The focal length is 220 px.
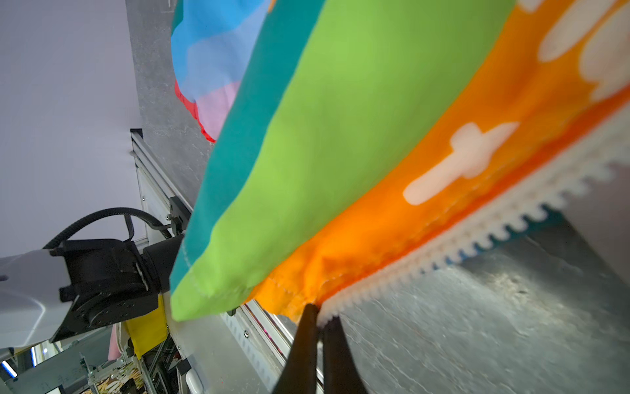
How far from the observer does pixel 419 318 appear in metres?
0.127

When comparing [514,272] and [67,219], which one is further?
[67,219]

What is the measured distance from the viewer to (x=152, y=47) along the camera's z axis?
295mm

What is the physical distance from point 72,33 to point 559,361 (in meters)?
0.615

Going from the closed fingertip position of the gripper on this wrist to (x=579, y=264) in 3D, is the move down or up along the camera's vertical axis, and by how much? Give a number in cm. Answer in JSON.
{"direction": "up", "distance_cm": 2.5}

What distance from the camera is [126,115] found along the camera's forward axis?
1.441 ft

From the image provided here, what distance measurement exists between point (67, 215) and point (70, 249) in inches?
14.03

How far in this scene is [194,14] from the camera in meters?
0.148

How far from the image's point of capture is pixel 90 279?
0.703ft

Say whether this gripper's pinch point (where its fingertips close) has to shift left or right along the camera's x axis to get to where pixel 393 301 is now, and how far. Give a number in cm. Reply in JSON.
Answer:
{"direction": "right", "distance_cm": 4.7}

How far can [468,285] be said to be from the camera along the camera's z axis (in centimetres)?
10.6

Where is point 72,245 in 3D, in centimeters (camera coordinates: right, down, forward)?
(-25.1, 5.3, 22.5)

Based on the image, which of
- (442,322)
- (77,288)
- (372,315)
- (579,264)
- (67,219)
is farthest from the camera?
(67,219)

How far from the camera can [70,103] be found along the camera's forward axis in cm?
37.9

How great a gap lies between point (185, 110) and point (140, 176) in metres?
0.328

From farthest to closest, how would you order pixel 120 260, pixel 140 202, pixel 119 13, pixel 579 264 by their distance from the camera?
pixel 140 202, pixel 119 13, pixel 120 260, pixel 579 264

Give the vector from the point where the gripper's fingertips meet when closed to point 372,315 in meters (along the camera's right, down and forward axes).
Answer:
(0.038, 0.028, 0.054)

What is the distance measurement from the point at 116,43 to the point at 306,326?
52.7cm

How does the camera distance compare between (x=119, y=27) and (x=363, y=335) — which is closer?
(x=363, y=335)

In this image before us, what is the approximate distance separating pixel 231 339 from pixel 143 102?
1.281 feet

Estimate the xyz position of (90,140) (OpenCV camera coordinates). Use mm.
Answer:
(-436, -89, 422)

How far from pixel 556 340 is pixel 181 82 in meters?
0.272

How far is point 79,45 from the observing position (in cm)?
35.2

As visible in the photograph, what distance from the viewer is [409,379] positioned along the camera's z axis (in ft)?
0.463

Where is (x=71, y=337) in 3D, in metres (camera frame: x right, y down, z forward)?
(-0.240, 0.133, 0.214)

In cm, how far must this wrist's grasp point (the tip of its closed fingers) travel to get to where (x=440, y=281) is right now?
6.7

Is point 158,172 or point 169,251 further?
point 158,172
